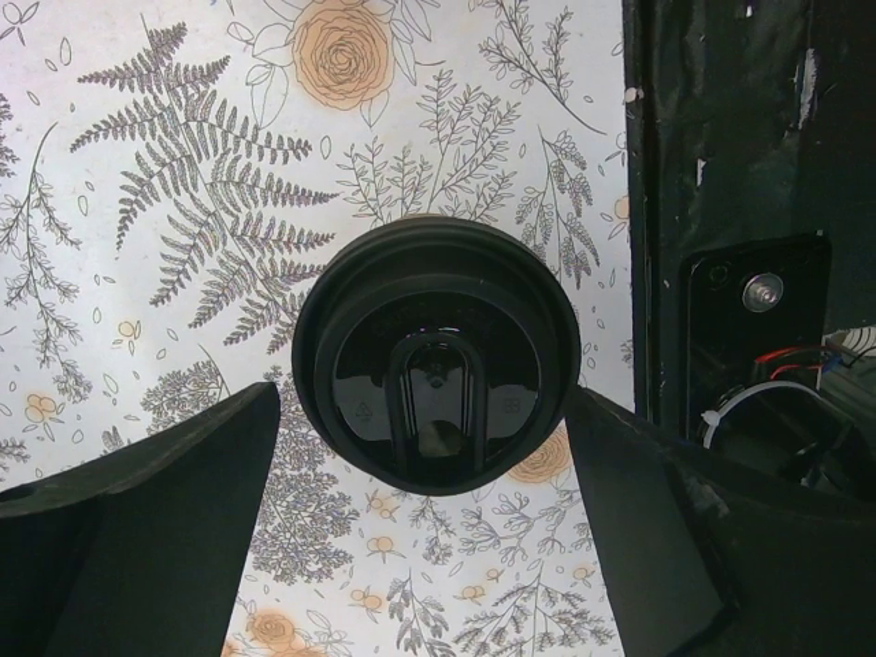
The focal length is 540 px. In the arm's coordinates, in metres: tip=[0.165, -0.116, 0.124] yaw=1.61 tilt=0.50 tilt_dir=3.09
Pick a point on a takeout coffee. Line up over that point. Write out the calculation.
Takeout coffee: at (435, 353)
Going straight down, the gripper lands at: (422, 396)
Gap right in the picture ≈ 0.004 m
Gap up in the picture ≈ 0.013 m
Picture right, in the arm's axes = (cos(yaw), sin(yaw)) = (cos(1.61), sin(1.61)) = (-0.039, 0.999)
Picture up, in the arm's axes = (-sin(yaw), cos(yaw)) = (-0.999, -0.039)
Move = gap right * picture right + gap up * picture up = 0.004 * (-0.039, 0.999) + 0.013 * (-0.999, -0.039) = (-0.013, 0.003) m
Goal = tip + move = (0.165, -0.116) + (-0.013, 0.003) = (0.152, -0.113) m
Distance to move = sqrt((-0.013)^2 + 0.003^2) = 0.013 m
Lined up already (within 0.02 m)? 0.013 < 0.02, so yes
